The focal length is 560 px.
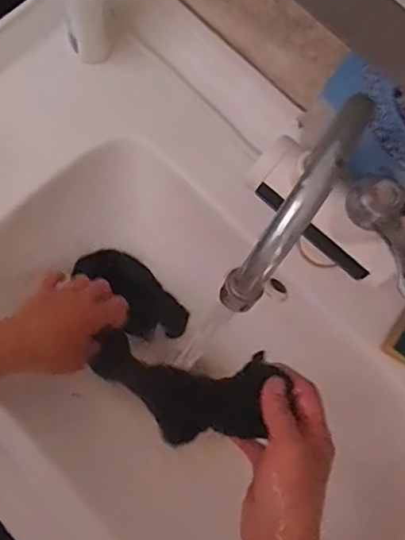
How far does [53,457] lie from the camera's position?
1.703ft

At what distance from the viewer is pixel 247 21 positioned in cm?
53.1

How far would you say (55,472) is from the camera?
0.516m

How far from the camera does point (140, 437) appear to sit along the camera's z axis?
55.0cm

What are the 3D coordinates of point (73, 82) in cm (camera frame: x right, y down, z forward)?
(-14.5, -20.7, 59.5)

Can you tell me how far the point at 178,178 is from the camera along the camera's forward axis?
627 mm

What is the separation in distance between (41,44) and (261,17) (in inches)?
9.53

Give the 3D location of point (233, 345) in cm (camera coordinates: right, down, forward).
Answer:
(2.8, 8.0, 60.1)

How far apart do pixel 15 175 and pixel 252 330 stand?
299 millimetres

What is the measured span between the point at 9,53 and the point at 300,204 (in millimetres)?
431

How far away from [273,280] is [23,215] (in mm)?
269

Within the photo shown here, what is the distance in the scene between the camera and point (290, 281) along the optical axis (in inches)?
22.84

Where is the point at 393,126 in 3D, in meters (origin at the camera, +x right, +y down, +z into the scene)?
(0.144, -0.112, 0.449)

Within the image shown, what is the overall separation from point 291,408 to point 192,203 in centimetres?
27.6

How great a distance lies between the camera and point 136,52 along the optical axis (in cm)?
59.6

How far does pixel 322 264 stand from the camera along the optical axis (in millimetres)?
571

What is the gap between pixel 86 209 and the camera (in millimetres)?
610

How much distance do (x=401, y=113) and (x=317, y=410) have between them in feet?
0.783
